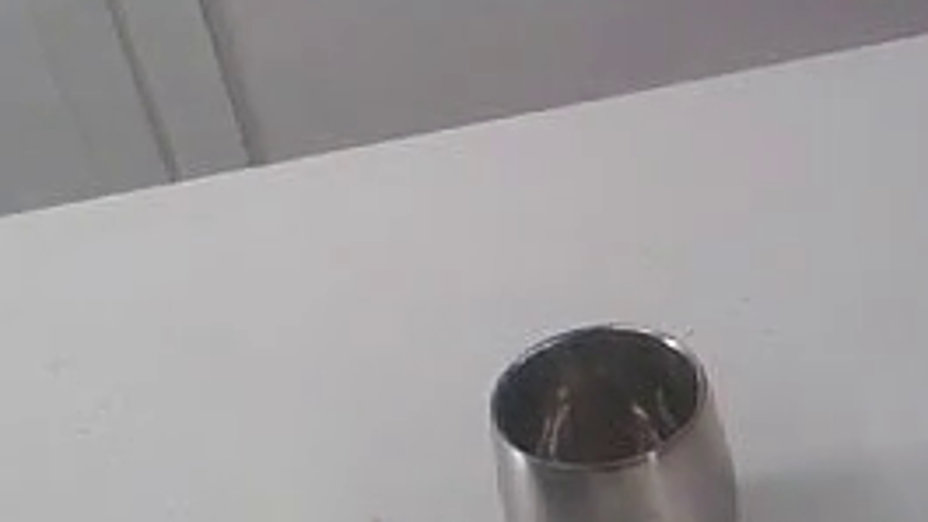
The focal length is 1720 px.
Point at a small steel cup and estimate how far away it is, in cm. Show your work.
Location: (618, 492)
Opposite edges: (506, 503), (727, 447)
Apparent size = √((727 − 506)² + (503 − 447)²) = 228 px
Real size ≈ 6.9 cm
Distance from the camera = focal length × real size ÷ apparent size = 1720 × 6.9 ÷ 228 = 52.1 cm
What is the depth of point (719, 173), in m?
0.751
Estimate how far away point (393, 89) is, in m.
1.259
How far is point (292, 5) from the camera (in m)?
1.215
